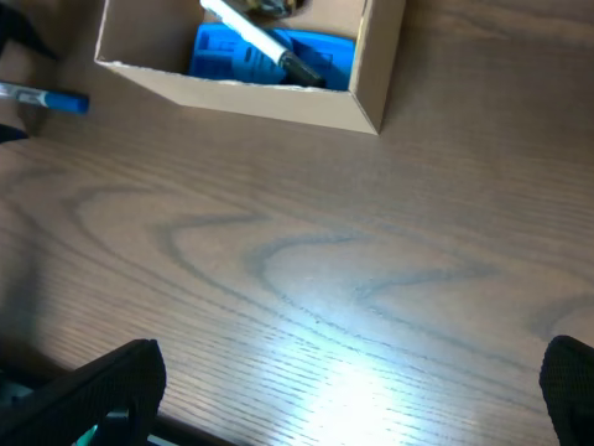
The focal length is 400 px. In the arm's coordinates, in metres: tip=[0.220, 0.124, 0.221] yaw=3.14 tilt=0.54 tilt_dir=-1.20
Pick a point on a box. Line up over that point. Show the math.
Box: at (150, 26)
Going straight down, the gripper lands at: (412, 285)
Gap right in the picture ~ -0.201 m
Gap up in the picture ~ 0.205 m
Picture right, in the arm's axes = (cos(yaw), sin(yaw)) = (cos(3.14), sin(3.14)) = (-1.000, 0.002)
Picture up, in the arm's axes = (-sin(yaw), cos(yaw)) = (-0.002, -1.000)
Move = gap right * picture right + gap up * picture up = -0.201 * (-1.000, 0.002) + 0.205 * (-0.002, -1.000) = (0.201, -0.205) m
Target = tip + move = (0.220, 0.124) + (0.201, -0.205) = (0.421, -0.081) m
Length of the move = sqrt(0.201**2 + (-0.205)**2) = 0.287 m
Already lined up (within 0.02 m)? 0.287 >= 0.02, so no
